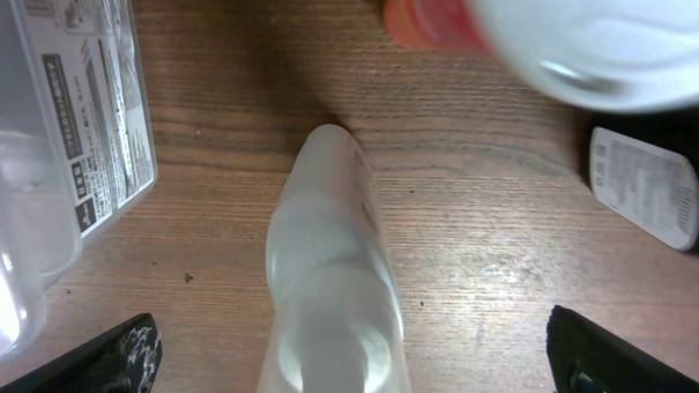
Tell me how far into the scene the spot at (102,264) sits, measured from the camera. No need to be exact. about 8 inches
Now determine: the spot at (347,57) or the spot at (652,272), which is farther from the camera? the spot at (652,272)
When you look at this photo, can you tell me which of the two, the spot at (395,101) or the spot at (96,313), is positioned farther away from the camera that took it? the spot at (96,313)
How far does the camera sit from the spot at (691,249)? No need to be exact. about 5 inches
i need the depth for the spot at (282,172)
No need to be exact. about 7 inches
Any idea how far the spot at (96,313) is from the spot at (347,57)? No need to be exact. about 8 inches
Length of the straight line joining the spot at (102,264) and the spot at (652,272)? No need to be exact. about 12 inches
